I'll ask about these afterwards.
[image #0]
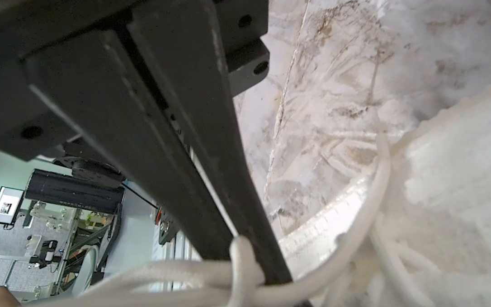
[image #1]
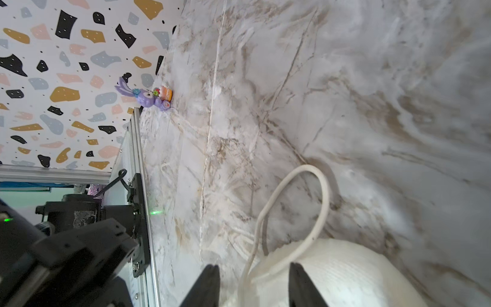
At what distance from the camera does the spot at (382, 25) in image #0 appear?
17.6 cm.

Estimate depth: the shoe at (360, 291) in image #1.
9.8 cm.

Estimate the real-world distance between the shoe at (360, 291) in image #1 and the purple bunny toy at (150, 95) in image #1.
40.7 cm.

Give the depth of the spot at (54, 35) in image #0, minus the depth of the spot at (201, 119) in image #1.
-24.1 cm.

